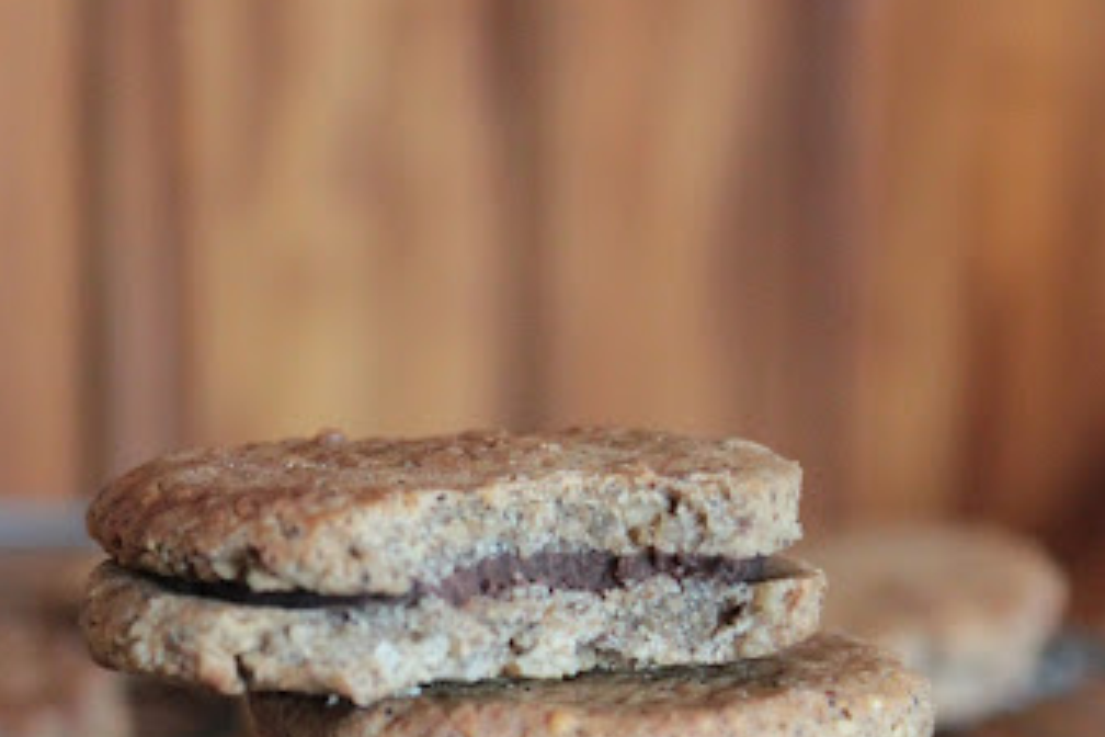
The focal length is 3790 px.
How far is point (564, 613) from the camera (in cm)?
32.2
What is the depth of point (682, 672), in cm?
32.9
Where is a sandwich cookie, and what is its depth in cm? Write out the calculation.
Pixel: (445, 557)
Opposite edges: (97, 577), (794, 537)
Size in the image = √((794 - 97)² + (577 - 537)²) = 698 px
Actual size ≈ 5.9 cm
Depth = focal length · actual size / size in the image = 3790 · 5.9 / 698 = 32.0 cm
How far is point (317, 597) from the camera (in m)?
0.312
